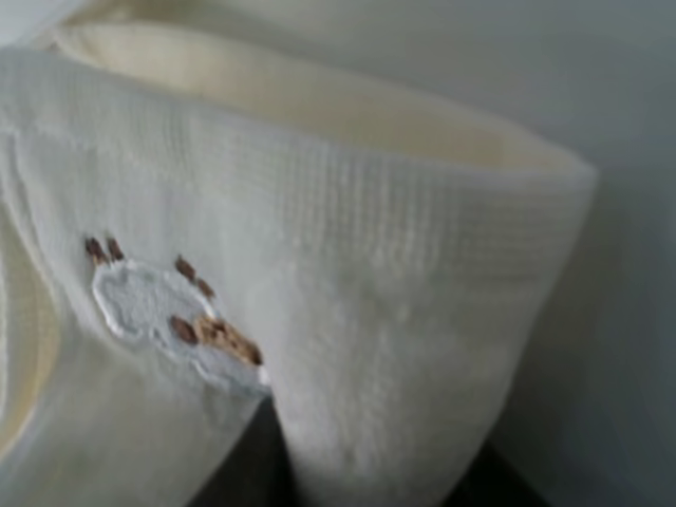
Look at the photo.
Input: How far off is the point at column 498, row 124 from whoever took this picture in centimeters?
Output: 10.2 centimeters
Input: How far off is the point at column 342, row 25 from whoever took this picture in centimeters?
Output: 11.7 centimeters
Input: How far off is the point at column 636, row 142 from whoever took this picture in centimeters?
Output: 8.9 centimeters
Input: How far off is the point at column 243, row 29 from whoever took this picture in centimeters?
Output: 13.3 centimeters
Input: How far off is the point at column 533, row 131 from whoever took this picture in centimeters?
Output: 9.9 centimeters
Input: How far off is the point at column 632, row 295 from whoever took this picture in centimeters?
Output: 9.5 centimeters
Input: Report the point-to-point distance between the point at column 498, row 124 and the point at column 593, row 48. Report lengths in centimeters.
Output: 1.8 centimeters
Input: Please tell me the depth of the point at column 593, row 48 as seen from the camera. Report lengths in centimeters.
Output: 9.0 centimeters
